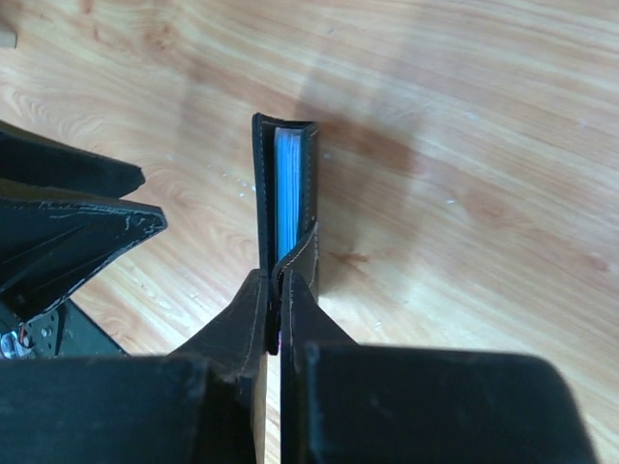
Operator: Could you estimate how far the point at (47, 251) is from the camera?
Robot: About 175 mm
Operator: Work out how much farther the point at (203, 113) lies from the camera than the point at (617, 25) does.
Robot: About 104 mm
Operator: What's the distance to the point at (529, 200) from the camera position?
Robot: About 190 mm
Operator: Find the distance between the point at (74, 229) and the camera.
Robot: About 181 mm
